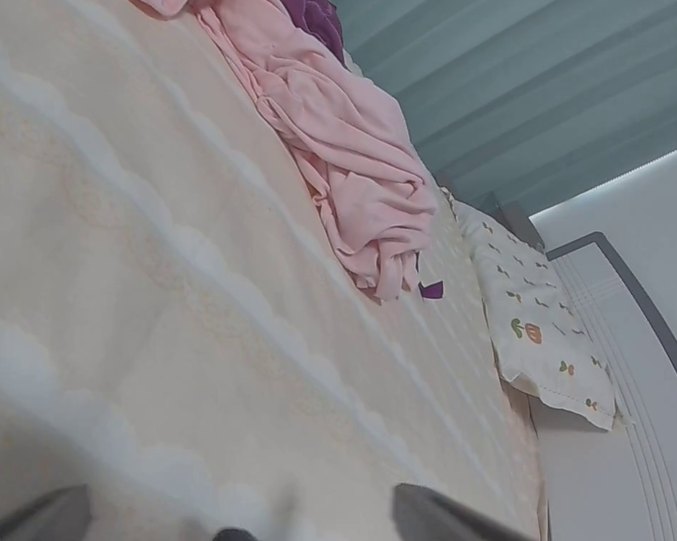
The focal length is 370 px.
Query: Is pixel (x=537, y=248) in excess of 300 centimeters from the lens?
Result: Nope.
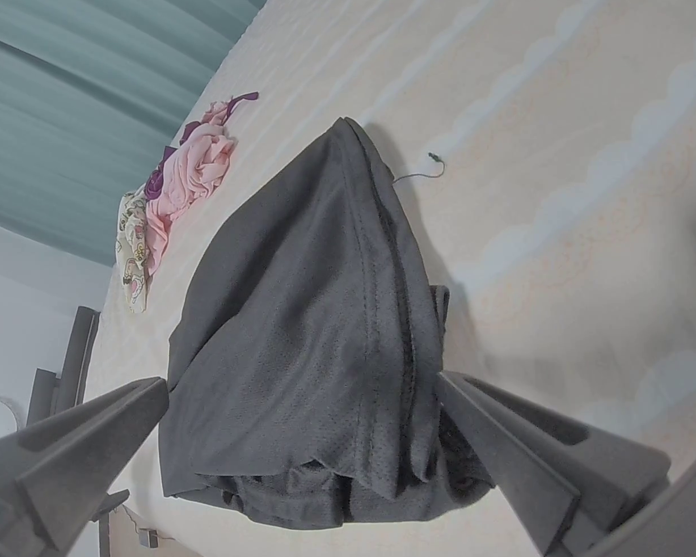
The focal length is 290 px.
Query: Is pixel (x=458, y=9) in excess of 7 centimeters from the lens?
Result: Yep.
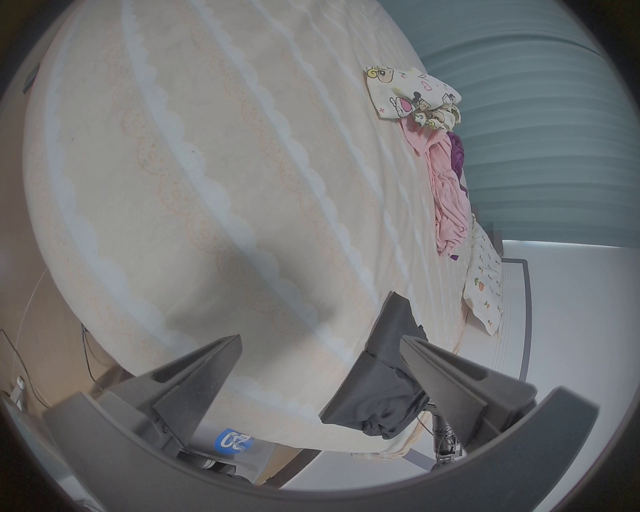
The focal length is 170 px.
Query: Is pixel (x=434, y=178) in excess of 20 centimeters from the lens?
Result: Yep.
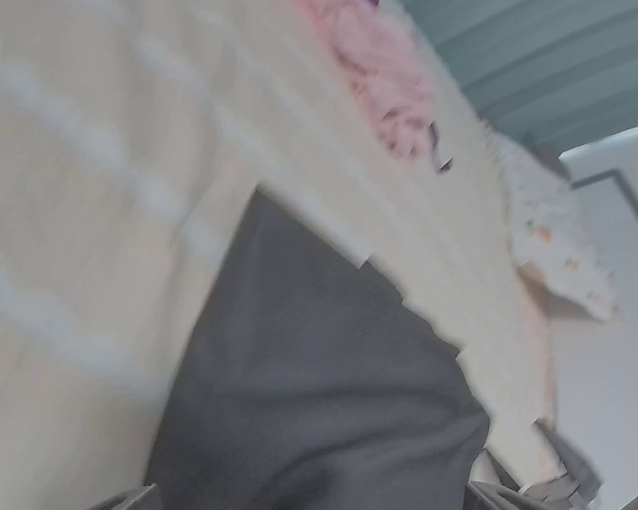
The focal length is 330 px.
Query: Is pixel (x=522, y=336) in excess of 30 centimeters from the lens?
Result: Yep.
